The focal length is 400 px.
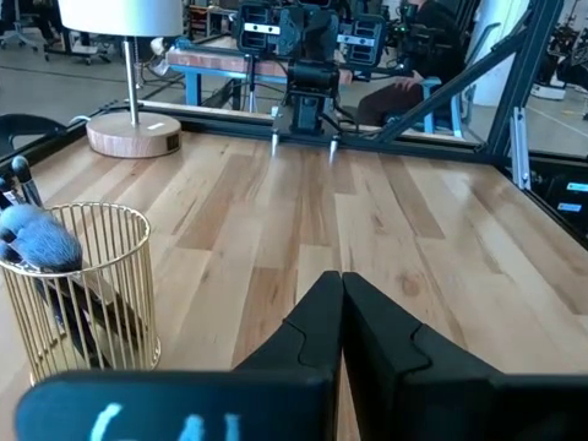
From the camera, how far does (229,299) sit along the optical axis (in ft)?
1.138

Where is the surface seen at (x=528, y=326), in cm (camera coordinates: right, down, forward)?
(21.2, 9.6, 34.6)

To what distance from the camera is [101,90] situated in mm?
4297

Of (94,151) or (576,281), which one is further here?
(94,151)

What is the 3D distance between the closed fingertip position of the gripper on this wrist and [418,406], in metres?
0.055

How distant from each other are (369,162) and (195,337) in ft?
1.567

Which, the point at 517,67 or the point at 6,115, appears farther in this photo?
the point at 517,67

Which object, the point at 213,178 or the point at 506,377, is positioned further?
the point at 213,178

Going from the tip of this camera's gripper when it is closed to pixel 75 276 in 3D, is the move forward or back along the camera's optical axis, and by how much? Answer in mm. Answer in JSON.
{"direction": "forward", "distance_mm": 81}

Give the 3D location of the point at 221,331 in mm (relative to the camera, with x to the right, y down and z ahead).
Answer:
(-57, 87, 313)

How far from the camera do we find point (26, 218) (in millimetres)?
188

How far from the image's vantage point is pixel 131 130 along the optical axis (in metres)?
0.619

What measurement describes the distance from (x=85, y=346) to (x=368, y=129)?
692 mm

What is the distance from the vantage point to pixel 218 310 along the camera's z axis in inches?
13.12

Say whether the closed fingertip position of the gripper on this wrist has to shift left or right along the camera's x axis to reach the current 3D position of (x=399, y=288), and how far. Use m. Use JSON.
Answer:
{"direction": "right", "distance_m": 0.089}

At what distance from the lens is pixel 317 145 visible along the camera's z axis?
74.1 centimetres

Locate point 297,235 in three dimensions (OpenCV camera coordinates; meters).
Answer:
(0.004, 0.017, 0.451)

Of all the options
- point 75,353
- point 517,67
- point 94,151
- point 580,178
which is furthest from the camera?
point 580,178

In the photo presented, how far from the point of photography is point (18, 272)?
0.586 feet

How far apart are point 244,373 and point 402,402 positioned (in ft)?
0.116

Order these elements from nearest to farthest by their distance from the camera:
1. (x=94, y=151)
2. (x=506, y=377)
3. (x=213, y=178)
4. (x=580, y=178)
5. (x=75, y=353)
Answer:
(x=506, y=377) < (x=75, y=353) < (x=213, y=178) < (x=94, y=151) < (x=580, y=178)

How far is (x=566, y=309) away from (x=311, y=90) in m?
0.507

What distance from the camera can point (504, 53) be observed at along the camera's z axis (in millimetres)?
649

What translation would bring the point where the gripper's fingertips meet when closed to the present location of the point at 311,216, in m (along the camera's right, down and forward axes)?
(0.008, -0.025, 0.385)

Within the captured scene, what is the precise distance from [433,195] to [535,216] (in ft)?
0.486

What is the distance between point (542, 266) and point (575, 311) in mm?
77

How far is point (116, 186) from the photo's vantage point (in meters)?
0.516
